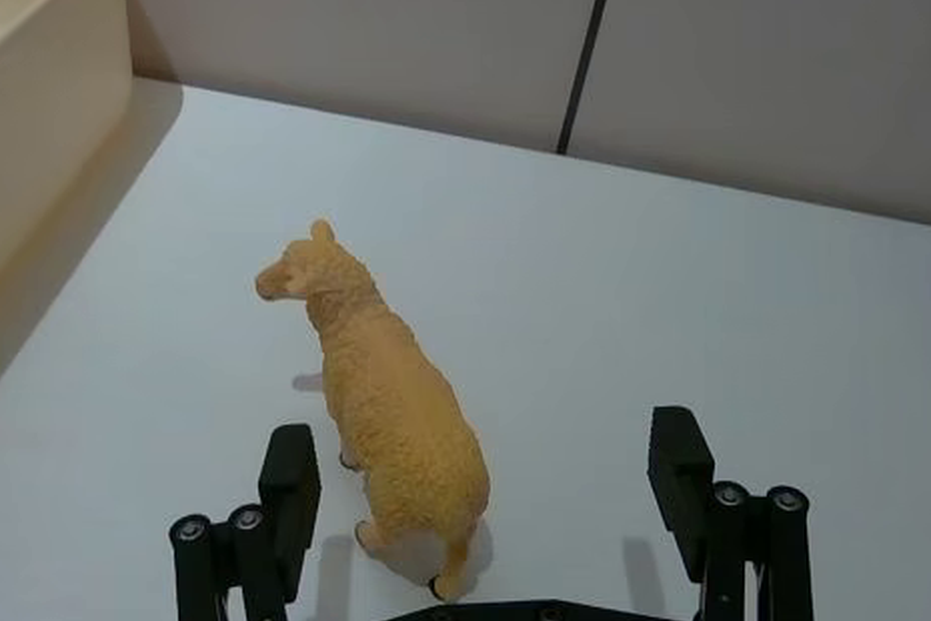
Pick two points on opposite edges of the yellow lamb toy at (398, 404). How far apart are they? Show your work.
True span ≈ 3.0 cm
Endpoints: (336, 430), (449, 384)
Span in the image = √((449 − 336)² + (430 − 384)²) = 122 px
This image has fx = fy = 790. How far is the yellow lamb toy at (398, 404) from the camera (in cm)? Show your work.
Distance = focal length × true span / span in the image = 790 × 3.0 / 122 = 19.4 cm
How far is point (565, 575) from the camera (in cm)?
22.1
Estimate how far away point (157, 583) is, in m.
0.202
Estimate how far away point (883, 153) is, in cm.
31.4
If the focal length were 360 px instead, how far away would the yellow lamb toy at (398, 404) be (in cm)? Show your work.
Distance = focal length × true span / span in the image = 360 × 3.0 / 122 = 8.9 cm
